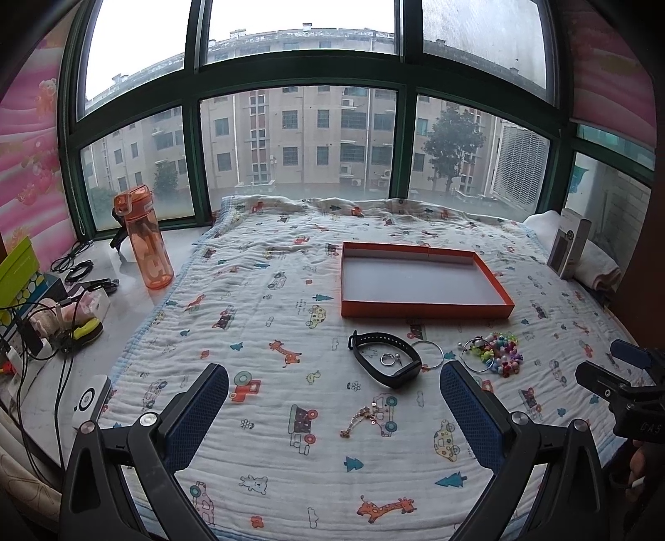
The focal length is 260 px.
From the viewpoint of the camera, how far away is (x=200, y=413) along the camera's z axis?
7.7cm

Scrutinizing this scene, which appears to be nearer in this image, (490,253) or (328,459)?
(328,459)

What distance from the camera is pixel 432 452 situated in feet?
0.685

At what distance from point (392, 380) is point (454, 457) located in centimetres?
11.5

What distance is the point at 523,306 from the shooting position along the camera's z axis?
400mm

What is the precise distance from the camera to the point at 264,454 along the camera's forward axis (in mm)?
208

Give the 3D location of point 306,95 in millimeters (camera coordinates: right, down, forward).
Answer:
(-72, -527, 547)

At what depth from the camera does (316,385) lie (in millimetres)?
282

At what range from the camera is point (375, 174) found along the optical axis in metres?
0.690

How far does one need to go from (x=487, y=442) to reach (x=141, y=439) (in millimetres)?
109

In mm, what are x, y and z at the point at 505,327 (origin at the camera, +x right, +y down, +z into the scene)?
(291, 64, 358)

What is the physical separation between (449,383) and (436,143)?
75.6 centimetres

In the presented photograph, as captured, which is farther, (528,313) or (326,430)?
(528,313)

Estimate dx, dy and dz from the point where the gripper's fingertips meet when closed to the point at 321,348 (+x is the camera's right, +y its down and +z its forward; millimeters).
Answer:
(-15, 42, 200)

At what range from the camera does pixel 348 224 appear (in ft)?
2.125

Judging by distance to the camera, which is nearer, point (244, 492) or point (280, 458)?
point (244, 492)

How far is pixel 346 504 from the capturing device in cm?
16.7

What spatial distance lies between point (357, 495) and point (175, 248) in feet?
2.272

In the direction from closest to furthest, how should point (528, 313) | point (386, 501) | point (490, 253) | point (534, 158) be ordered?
point (386, 501) < point (528, 313) < point (490, 253) < point (534, 158)

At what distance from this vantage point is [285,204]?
0.683 meters

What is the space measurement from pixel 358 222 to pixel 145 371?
1.942 feet

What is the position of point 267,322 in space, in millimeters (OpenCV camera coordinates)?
(-98, 48, 368)

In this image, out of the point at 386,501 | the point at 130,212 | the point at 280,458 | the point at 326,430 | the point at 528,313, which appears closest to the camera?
the point at 386,501

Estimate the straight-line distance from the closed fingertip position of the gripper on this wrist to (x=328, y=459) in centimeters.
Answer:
15.1

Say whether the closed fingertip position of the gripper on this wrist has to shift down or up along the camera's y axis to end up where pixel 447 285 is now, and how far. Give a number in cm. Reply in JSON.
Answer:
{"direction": "up", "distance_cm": 4.3}

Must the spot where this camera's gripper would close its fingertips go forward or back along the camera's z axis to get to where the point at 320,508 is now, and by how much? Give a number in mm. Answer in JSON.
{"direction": "forward", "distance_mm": 33}

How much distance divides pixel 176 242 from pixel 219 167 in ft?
0.848
